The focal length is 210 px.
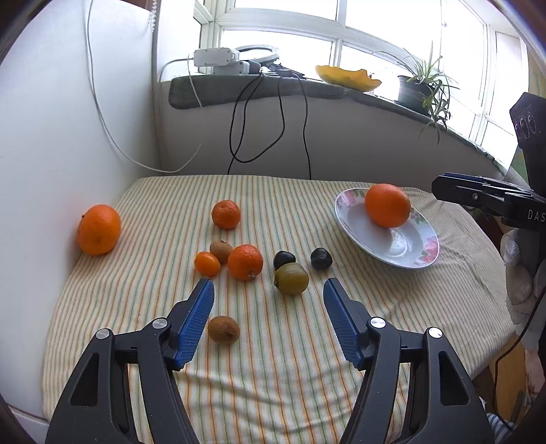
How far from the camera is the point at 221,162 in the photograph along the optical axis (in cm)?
48.9

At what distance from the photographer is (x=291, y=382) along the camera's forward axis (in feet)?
0.445

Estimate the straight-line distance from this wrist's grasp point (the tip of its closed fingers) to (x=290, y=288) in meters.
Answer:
0.068

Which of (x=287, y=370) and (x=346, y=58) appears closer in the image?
(x=287, y=370)

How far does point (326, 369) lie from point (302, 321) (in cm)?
5.3

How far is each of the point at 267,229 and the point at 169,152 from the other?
0.376 meters

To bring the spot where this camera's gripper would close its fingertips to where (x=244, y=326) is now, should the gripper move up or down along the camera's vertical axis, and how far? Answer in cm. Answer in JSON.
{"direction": "down", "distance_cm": 5.5}

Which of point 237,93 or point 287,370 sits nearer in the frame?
point 287,370

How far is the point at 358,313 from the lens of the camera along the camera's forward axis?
78 millimetres

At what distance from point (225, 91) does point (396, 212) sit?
42.1 centimetres

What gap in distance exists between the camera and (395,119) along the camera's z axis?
1.470ft

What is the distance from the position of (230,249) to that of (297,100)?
1.251 feet

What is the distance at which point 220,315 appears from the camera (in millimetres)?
164

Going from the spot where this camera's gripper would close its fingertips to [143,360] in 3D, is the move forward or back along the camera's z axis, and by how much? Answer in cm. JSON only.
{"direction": "back", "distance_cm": 7.9}

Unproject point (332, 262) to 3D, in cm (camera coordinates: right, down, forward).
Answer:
(7.3, 4.0, 23.1)

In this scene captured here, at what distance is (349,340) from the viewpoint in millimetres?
71

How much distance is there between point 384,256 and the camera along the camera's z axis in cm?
24.5

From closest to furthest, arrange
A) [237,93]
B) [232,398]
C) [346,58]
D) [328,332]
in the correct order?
[232,398]
[328,332]
[237,93]
[346,58]

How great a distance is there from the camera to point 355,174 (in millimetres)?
557

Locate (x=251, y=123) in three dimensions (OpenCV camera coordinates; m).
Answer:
(-0.039, -0.238, 0.440)

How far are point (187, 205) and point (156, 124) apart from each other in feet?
0.978

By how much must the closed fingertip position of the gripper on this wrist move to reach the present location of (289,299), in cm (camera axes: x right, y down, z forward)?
(2.1, 3.7, 6.9)

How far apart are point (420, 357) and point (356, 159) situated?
1.844 ft

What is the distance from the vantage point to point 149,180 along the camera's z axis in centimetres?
35.3

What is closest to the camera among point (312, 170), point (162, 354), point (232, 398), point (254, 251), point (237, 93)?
point (162, 354)

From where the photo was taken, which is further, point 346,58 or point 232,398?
point 346,58

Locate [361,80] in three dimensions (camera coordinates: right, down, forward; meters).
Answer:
(0.228, -0.361, 0.384)
